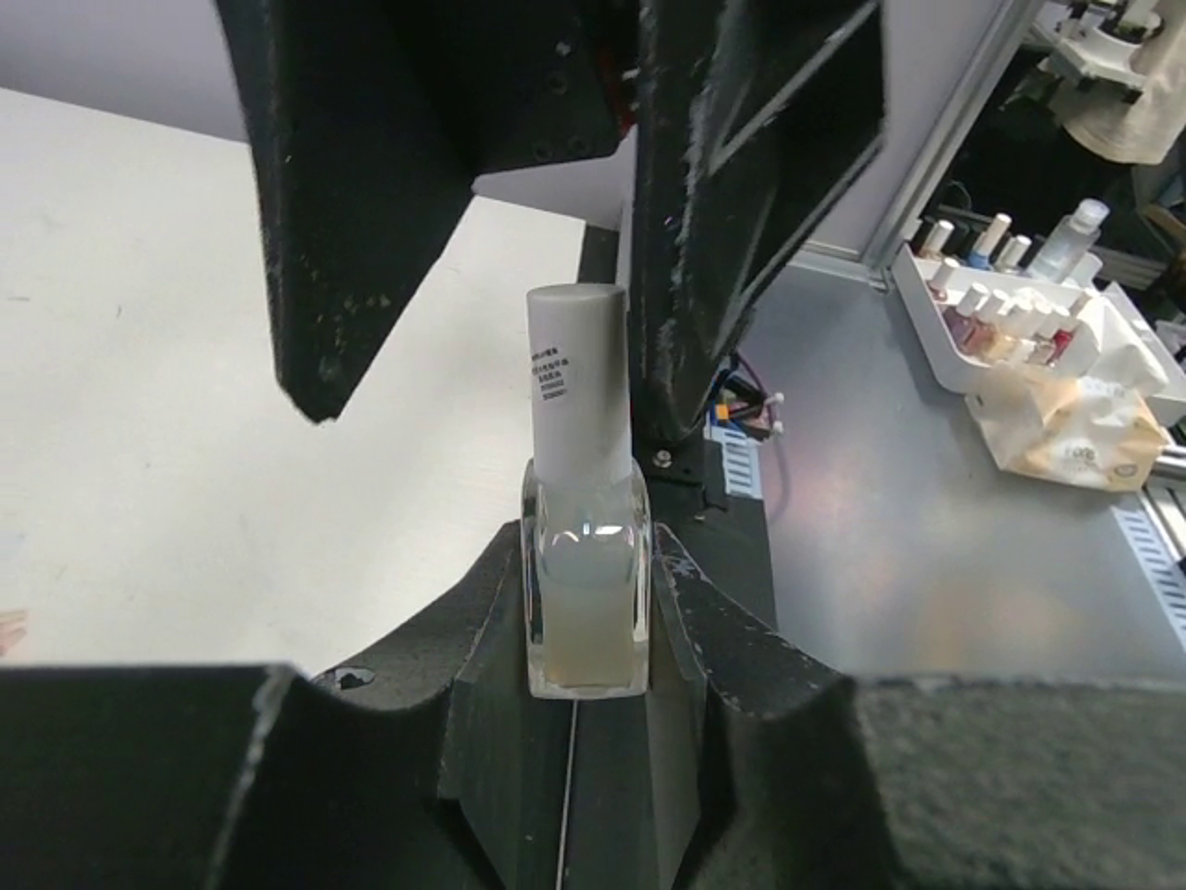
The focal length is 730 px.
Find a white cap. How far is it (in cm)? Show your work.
Pixel: (575, 319)
Edge pixels: (531, 387), (626, 384)
Span in pixels = √((626 − 531)² + (387 − 384)²) = 95 px
Actual span ≈ 1.4 cm
Distance = focal length × actual span ÷ span in pixels = 730 × 1.4 ÷ 95 = 10.8 cm
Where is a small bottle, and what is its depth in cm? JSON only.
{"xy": [983, 254], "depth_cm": 81.0}
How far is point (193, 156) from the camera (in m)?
0.70
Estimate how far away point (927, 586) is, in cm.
54.5
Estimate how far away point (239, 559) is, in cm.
44.1
